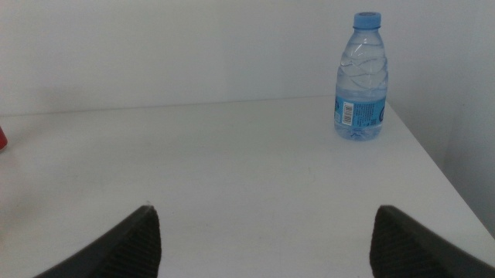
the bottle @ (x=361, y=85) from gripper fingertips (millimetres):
364
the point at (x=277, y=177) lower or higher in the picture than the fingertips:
higher
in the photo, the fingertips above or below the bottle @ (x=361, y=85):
below
